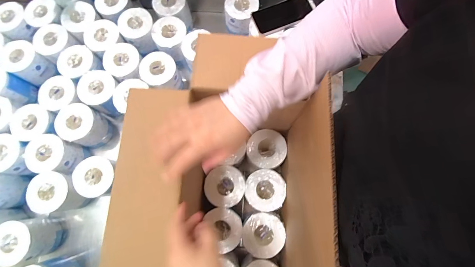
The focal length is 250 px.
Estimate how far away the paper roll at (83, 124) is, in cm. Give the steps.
Edge pixels: (54, 127), (112, 127)
Real size ~ 15.9 cm
Apparent size = 112 - 54 = 58 px
Depth = focal length * real size / apparent size = 250 * 15.9 / 58 = 68.5 cm
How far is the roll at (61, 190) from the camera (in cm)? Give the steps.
Edge pixels: (31, 210), (89, 198)
Real size ~ 15.6 cm
Apparent size = sqrt((89 - 31)**2 + (210 - 198)**2) = 59 px
Depth = focal length * real size / apparent size = 250 * 15.6 / 59 = 66.1 cm
